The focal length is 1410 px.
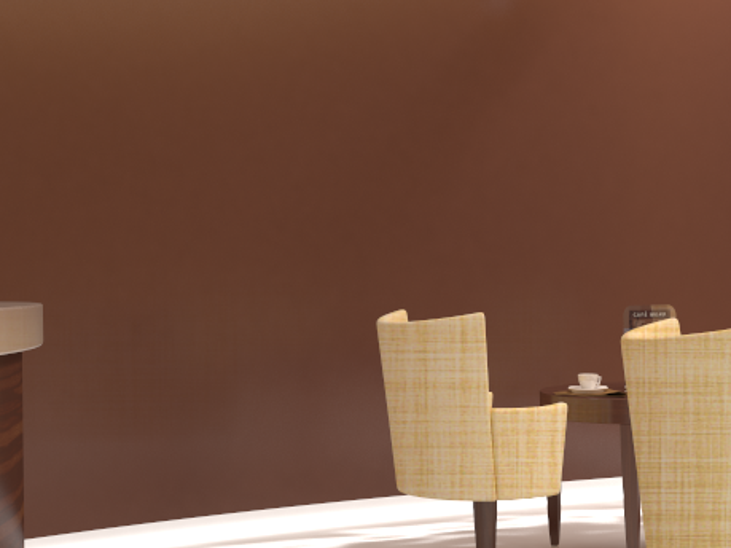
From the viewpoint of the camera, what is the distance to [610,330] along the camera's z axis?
724 cm

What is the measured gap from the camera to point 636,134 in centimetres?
730

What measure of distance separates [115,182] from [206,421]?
44.8 inches

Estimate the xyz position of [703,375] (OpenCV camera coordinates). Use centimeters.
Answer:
(80, 24, 336)

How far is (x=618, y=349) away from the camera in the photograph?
725 centimetres

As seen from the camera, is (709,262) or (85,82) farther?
(709,262)

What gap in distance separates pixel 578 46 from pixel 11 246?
10.1 feet

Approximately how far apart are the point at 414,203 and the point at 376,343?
70cm

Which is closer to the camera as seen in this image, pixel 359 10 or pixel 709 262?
pixel 359 10

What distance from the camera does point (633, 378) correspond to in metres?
3.60

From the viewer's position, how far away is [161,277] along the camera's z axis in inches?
245

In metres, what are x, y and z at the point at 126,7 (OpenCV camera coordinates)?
(-1.04, -1.16, 6.14)

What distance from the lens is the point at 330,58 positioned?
6.65 metres

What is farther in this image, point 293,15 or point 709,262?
point 709,262

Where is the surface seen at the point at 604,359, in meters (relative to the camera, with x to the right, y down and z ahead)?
(1.22, 0.43, 7.22)

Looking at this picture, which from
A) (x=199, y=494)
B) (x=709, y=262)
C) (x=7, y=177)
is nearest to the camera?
(x=7, y=177)

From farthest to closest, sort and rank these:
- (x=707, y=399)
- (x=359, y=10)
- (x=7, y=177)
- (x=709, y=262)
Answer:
(x=709, y=262)
(x=359, y=10)
(x=7, y=177)
(x=707, y=399)

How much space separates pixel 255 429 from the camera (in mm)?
6450

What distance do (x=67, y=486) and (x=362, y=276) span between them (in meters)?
1.69

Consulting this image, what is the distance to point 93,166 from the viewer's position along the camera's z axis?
19.8ft

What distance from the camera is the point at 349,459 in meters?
6.67

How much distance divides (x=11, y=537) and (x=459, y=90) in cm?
419

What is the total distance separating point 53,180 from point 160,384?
100 cm
